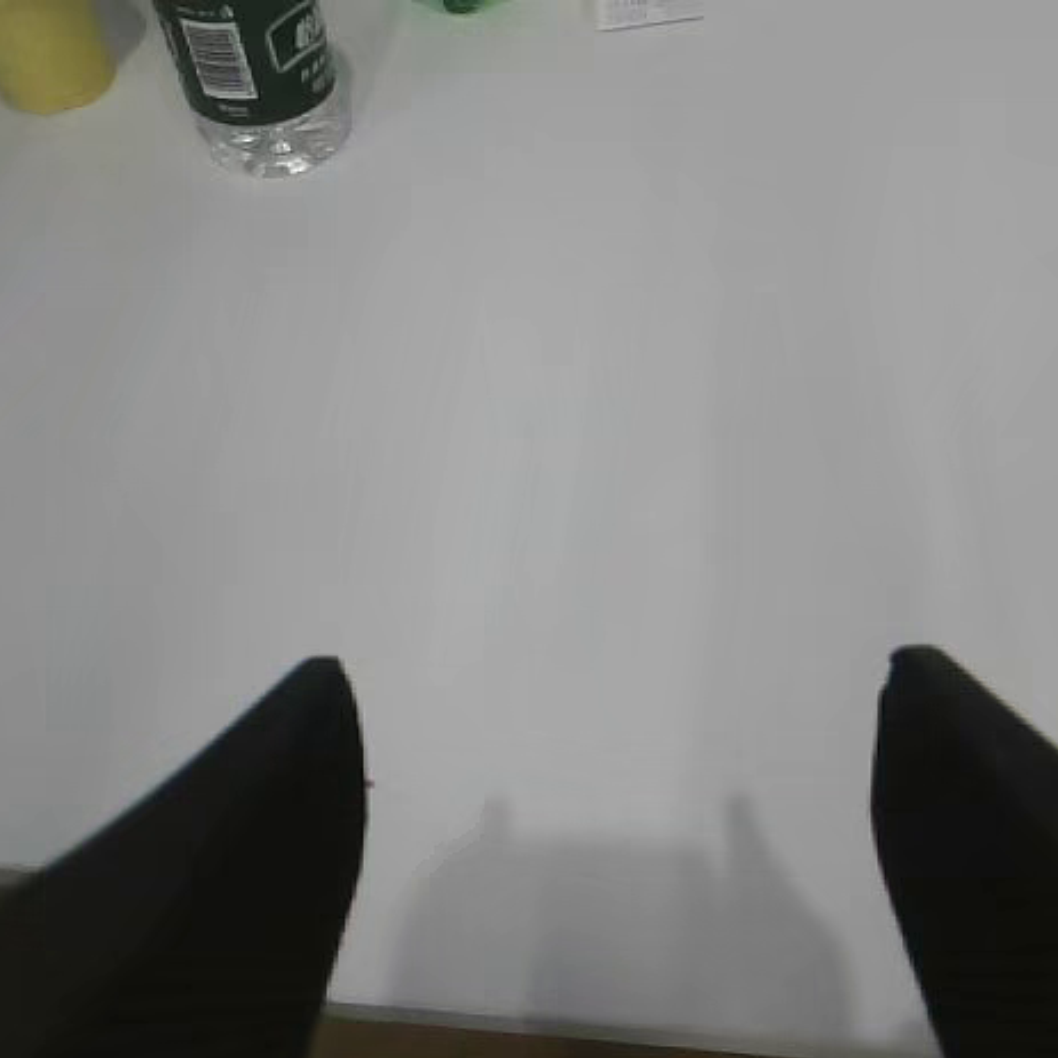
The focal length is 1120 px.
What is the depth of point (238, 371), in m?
0.365
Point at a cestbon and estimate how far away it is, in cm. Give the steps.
Position in the image: (261, 78)
Edge pixels: (185, 101), (334, 51)
Apparent span = sqrt((334 - 185)**2 + (101 - 51)**2) = 157 px
True span ~ 5.4 cm
Distance from the camera = focal length * true span / apparent span = 1120 * 5.4 / 157 = 38.5 cm
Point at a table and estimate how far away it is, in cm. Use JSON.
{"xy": [654, 414], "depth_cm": 34.7}
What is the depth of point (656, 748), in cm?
28.8
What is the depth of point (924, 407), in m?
0.343
